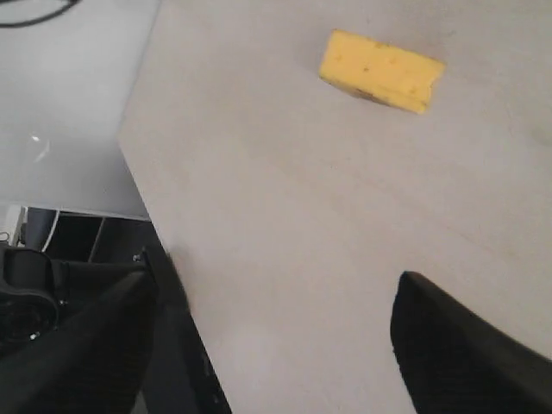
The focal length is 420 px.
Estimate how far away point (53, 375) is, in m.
0.068
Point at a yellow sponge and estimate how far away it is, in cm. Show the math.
Location: (381, 71)
Edge pixels: (323, 54), (432, 88)
Apparent span = sqrt((432 - 323)**2 + (88 - 54)**2) = 114 px
Real span ~ 7.5 cm
Distance = focal length * real span / apparent span = 420 * 7.5 / 114 = 27.6 cm
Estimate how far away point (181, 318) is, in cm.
47.4
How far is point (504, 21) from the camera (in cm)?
24.3
